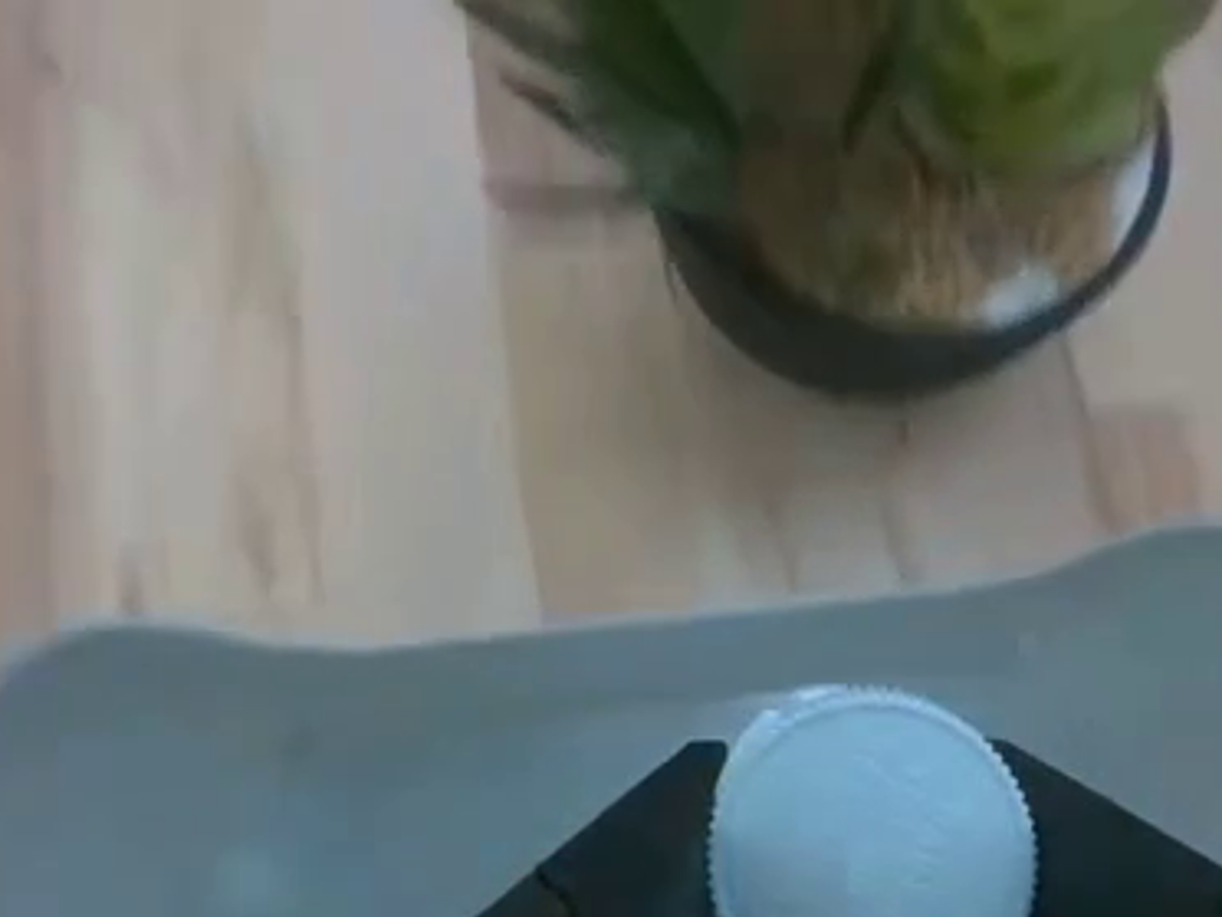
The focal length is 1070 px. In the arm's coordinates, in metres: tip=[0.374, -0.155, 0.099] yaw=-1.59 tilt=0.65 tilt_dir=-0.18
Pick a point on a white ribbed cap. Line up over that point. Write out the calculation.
White ribbed cap: pixel (872, 859)
Going straight down, the gripper lands at: (852, 779)
Offset right in the picture ~ -0.005 m
Offset up in the picture ~ -0.009 m
Picture right, in the arm's axes = (cos(yaw), sin(yaw)) = (cos(-1.59), sin(-1.59)) = (-0.019, -1.000)
Picture up, in the arm's axes = (-sin(yaw), cos(yaw)) = (1.000, -0.019)
Move = offset right * picture right + offset up * picture up = -0.005 * (-0.019, -1.000) + (-0.009) * (1.000, -0.019) = (-0.009, 0.005) m
New position = tip + move = (0.374, -0.155) + (-0.009, 0.005) = (0.365, -0.150) m
Distance to move = sqrt((-0.009)**2 + 0.005**2) = 0.010 m
Already lined up (within 0.02 m)? 0.010 < 0.02, so yes
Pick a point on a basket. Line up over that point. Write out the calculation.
Basket: pixel (284, 820)
Going straight down, the gripper lands at: (852, 779)
Offset right in the picture ~ -0.088 m
Offset up in the picture ~ 0.003 m
Picture right, in the arm's axes = (cos(yaw), sin(yaw)) = (cos(-1.59), sin(-1.59)) = (-0.019, -1.000)
Picture up, in the arm's axes = (-sin(yaw), cos(yaw)) = (1.000, -0.019)
Move = offset right * picture right + offset up * picture up = -0.088 * (-0.019, -1.000) + 0.003 * (1.000, -0.019) = (0.005, 0.088) m
New position = tip + move = (0.374, -0.155) + (0.005, 0.088) = (0.379, -0.067) m
Distance to move = sqrt(0.005**2 + 0.088**2) = 0.088 m
Already lined up (within 0.02 m)? 0.088 >= 0.02, so no
